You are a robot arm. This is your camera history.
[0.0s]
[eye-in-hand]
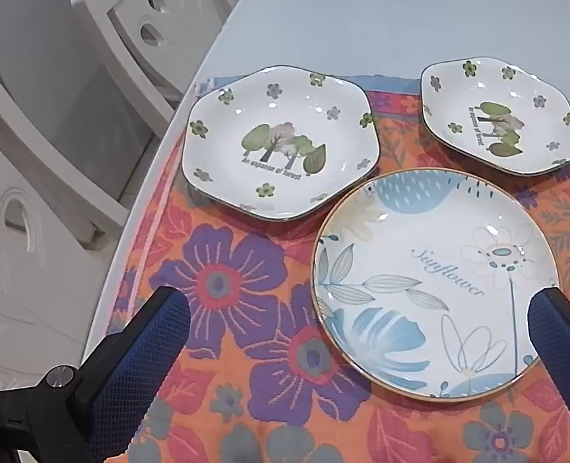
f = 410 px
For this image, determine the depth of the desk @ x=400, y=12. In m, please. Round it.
It's roughly 0.55 m from the lens.

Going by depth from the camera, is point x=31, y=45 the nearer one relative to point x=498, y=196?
nope

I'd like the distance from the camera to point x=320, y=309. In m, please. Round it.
0.28 m.

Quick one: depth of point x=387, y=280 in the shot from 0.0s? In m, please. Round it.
The camera is 0.31 m from point x=387, y=280 in the shot from 0.0s.

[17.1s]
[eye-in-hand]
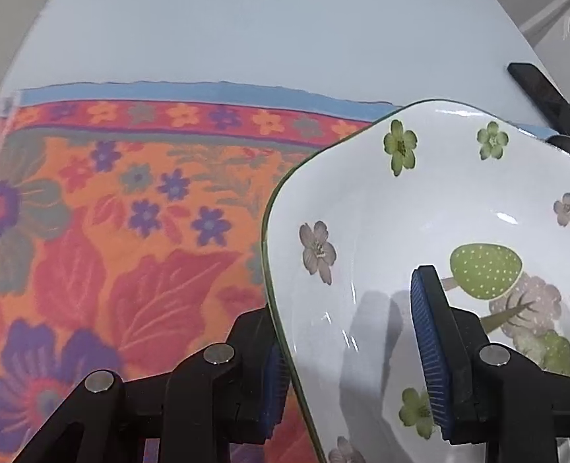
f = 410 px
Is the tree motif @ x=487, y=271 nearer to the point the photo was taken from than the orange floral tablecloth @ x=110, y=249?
yep

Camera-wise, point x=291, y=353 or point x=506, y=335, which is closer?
Going with point x=291, y=353.

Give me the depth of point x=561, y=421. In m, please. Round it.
About 0.06 m.

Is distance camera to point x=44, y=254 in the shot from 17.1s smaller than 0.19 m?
nope

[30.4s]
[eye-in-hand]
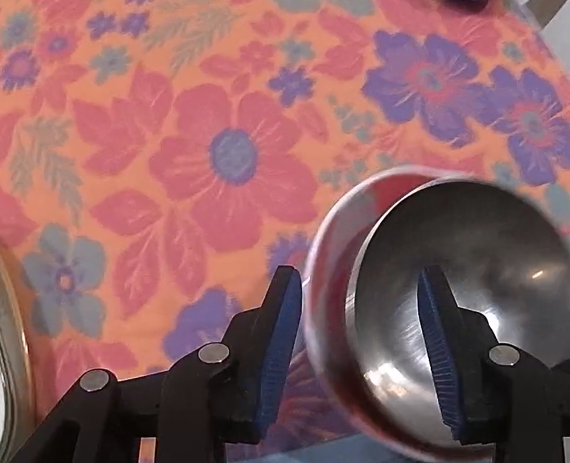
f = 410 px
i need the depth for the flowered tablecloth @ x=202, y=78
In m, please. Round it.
That's 0.26 m.

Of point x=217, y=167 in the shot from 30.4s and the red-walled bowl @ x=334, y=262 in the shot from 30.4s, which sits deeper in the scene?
Point x=217, y=167 in the shot from 30.4s is the more distant one.

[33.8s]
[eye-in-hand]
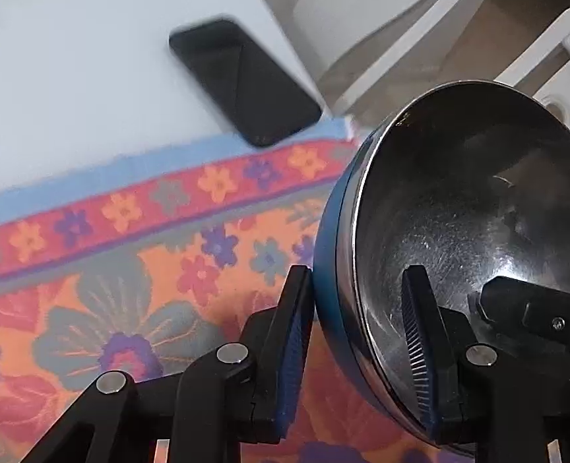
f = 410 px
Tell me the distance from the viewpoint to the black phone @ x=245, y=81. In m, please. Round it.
Close to 0.34 m.

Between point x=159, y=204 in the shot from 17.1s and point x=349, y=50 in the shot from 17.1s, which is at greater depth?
Point x=349, y=50 in the shot from 17.1s is further.

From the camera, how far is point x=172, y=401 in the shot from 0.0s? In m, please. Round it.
0.28 m, roughly.

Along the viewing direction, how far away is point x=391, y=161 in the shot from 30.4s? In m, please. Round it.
The camera is 0.25 m from point x=391, y=161 in the shot from 30.4s.

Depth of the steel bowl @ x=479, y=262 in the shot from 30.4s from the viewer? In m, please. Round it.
I'd estimate 0.17 m.

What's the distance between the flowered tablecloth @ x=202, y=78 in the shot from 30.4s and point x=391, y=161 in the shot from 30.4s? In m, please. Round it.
Roughly 0.14 m.

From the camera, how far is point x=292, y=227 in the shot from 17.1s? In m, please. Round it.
Point x=292, y=227 in the shot from 17.1s sits about 0.11 m away.

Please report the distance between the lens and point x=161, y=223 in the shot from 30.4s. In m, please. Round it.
Estimated at 0.22 m.

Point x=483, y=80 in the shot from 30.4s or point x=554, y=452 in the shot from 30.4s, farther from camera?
It's point x=483, y=80 in the shot from 30.4s.

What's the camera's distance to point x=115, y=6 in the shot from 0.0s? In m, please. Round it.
Depth: 0.44 m.

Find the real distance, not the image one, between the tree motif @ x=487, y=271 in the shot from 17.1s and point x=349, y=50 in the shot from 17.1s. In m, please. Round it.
I get 0.37 m.

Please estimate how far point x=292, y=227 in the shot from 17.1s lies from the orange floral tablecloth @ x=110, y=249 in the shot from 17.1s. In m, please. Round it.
Estimated: 0.20 m.

